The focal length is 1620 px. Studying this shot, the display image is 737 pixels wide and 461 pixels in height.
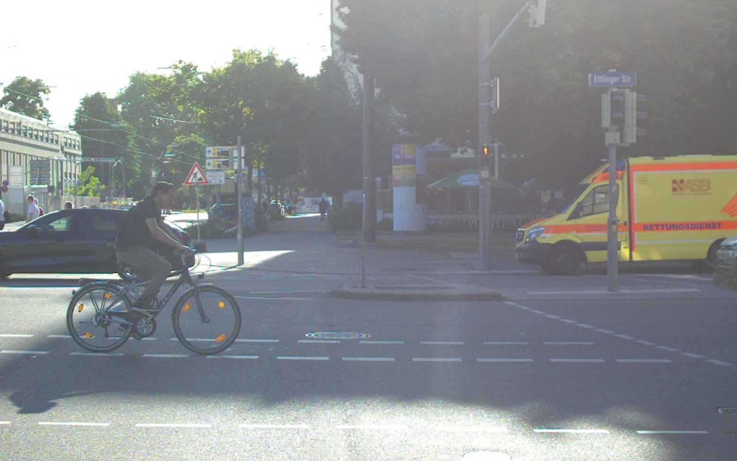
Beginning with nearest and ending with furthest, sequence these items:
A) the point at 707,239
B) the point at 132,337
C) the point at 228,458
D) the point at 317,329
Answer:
the point at 228,458
the point at 132,337
the point at 317,329
the point at 707,239

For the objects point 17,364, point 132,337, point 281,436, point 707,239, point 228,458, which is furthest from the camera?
point 707,239

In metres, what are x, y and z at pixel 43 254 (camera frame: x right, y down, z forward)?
(-6.42, 0.47, 31.99)

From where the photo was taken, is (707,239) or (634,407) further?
(707,239)

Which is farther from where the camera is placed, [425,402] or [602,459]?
[425,402]

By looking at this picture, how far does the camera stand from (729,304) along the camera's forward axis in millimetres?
23299

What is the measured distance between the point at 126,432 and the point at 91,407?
1419mm

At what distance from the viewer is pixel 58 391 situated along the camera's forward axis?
13407 millimetres

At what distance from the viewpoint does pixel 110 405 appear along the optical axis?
494 inches

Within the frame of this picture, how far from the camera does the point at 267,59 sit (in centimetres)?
7575

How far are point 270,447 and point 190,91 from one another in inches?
2711

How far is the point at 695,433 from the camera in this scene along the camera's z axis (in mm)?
11598

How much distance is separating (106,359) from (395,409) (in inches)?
174

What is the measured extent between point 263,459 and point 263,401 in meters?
2.98

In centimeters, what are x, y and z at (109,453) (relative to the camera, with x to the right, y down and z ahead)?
(-162, 138, 1013)

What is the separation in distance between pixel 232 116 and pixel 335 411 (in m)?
67.3

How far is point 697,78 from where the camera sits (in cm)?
4272

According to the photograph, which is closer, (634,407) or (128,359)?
(634,407)

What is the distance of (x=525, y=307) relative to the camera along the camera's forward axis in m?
23.1

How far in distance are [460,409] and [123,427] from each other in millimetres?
2747

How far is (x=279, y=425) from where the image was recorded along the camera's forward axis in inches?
458

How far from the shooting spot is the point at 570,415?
40.7 ft

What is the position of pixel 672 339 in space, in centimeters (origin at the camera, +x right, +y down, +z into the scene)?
(351, 124, 1875)
